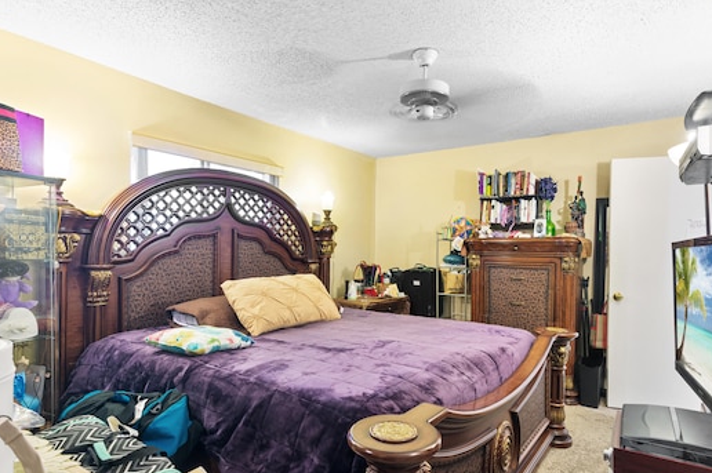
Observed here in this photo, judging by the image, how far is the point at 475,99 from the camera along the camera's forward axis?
3126mm

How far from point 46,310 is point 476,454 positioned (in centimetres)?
208

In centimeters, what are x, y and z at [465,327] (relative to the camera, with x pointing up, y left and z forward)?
(-55, -67, 259)

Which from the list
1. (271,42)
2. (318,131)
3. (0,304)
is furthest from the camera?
(318,131)

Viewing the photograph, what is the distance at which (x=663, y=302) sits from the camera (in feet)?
10.7

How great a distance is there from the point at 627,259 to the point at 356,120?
252cm

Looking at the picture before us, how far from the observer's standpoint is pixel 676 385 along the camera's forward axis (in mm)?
3188

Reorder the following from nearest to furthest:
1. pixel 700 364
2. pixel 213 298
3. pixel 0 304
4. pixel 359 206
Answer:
pixel 700 364 < pixel 0 304 < pixel 213 298 < pixel 359 206

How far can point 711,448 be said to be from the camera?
102 cm

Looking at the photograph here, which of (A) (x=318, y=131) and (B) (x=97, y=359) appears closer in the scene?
(B) (x=97, y=359)

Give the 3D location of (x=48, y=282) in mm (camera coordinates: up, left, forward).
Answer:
(-220, 1482, 2151)

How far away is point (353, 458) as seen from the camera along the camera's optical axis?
123 cm

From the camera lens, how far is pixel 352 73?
272 centimetres

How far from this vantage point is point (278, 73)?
2.78 m

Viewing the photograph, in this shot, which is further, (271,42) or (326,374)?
(271,42)

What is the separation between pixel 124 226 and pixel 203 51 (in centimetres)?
114

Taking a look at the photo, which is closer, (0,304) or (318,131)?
(0,304)

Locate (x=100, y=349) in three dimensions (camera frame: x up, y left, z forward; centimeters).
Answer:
(-59, 132, 229)

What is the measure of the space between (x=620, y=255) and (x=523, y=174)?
1.11 meters

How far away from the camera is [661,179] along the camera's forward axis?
329cm

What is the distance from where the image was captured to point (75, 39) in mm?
2399

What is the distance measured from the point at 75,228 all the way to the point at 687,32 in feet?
11.2

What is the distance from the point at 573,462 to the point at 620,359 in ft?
4.45
